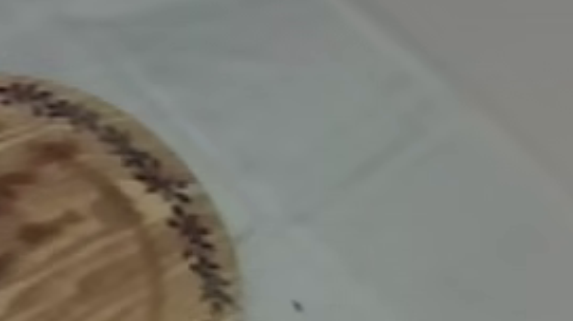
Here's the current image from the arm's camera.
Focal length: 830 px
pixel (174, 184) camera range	52.6 cm
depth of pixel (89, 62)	57.5 cm
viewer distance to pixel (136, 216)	51.2 cm
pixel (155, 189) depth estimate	52.3 cm
